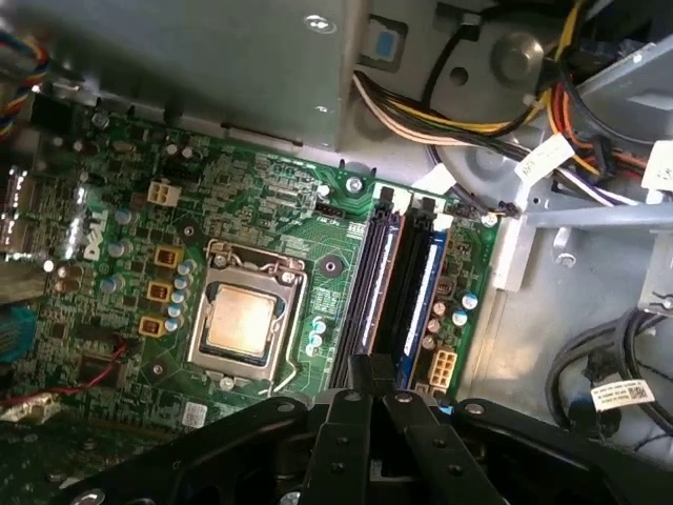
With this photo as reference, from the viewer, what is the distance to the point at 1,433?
0.621 feet

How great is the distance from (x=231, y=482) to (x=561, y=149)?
18.4cm

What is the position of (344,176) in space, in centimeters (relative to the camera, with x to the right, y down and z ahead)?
(0.4, -4.1, 21.2)

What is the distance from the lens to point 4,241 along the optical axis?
0.670 ft

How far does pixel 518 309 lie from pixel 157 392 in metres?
0.204

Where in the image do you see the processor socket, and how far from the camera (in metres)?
(240, 321), 0.211 metres

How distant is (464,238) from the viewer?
0.216 meters

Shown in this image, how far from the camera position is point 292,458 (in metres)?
0.106

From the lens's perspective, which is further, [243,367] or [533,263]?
[533,263]

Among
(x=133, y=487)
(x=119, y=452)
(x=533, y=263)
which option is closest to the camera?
(x=133, y=487)

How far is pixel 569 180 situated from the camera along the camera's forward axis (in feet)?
0.659

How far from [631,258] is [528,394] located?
0.097 metres

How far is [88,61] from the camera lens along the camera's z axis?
157mm

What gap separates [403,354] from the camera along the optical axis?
0.668 feet

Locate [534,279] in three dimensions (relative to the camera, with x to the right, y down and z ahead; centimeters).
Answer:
(11.2, 1.3, 23.5)

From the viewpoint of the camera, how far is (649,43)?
0.441 ft

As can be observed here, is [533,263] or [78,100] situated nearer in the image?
[78,100]

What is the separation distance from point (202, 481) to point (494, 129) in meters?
0.199
